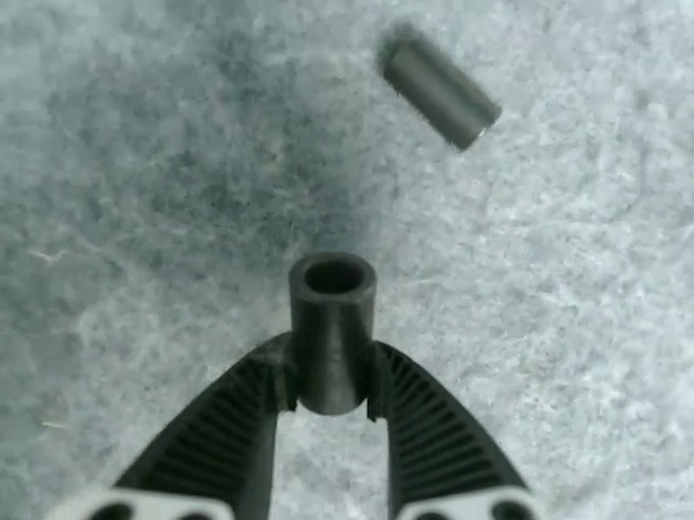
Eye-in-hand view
Camera-to-dark sleeve at pixel x=331, y=314 range? 10 cm
Where along the depth axis is the surface at x=7, y=167, counting from the camera? 14 cm
What's the spatial distance between the surface at x=390, y=264 and the dark sleeve at pixel x=331, y=314? 6 cm
How far into the scene is the surface at x=393, y=107, counting from the camera? 15 cm
Distance, the surface at x=431, y=329 to the surface at x=307, y=233? 5 cm
I'd like to know the distance between the surface at x=570, y=293 and the surface at x=7, y=167. 17 cm
the depth at the surface at x=156, y=284? 14 cm
